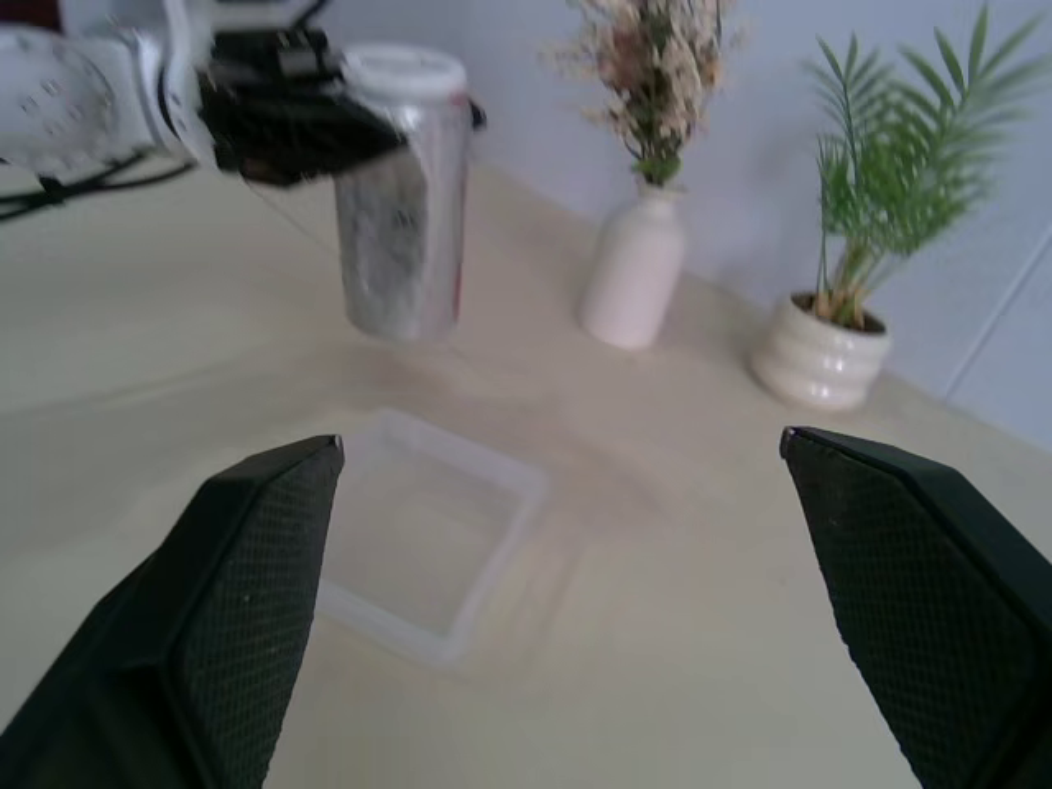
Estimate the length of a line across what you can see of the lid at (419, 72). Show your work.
Physical span ≈ 5.4 cm
Opposite edges: (344, 72), (466, 72)
Apparent span = 466 − 344 = 122 px
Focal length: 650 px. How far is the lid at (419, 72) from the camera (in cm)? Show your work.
Distance from the camera = focal length × physical span ÷ apparent span = 650 × 5.4 ÷ 122 = 28.8 cm
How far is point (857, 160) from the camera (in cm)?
50.9
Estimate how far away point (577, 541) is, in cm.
36.0
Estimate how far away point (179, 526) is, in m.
0.067
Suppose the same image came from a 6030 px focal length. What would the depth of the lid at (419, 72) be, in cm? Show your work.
Distance from the camera = focal length × physical span ÷ apparent span = 6030 × 5.4 ÷ 122 = 266.9 cm
